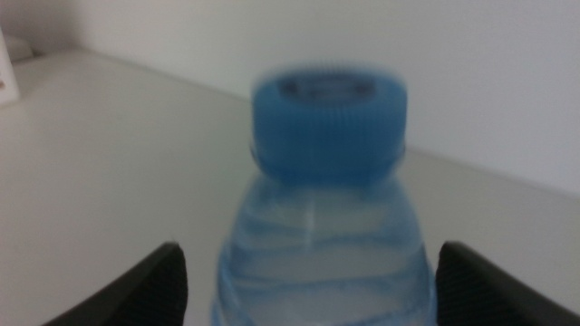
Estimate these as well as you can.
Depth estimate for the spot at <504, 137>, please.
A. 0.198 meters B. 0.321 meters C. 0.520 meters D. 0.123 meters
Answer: B.
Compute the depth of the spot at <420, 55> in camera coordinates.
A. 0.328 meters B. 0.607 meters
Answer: A.
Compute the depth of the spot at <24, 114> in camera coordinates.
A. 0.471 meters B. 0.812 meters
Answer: A.
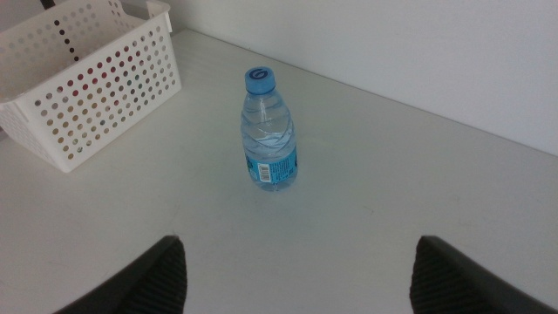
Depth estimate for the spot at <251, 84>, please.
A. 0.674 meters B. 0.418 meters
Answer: B.
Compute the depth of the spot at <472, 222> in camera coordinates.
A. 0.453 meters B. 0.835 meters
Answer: A.
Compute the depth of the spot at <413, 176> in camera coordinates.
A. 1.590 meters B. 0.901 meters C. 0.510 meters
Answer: C.
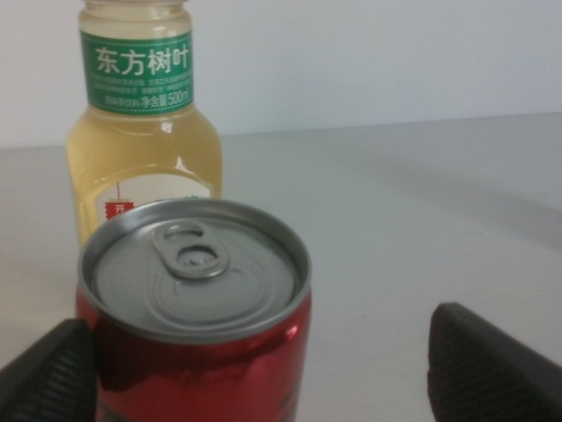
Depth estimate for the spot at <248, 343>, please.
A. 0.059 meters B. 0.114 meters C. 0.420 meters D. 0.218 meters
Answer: B.
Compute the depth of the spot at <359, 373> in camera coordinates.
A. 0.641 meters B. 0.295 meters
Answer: B.
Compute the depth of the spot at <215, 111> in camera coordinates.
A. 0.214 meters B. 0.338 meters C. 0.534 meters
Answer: C.
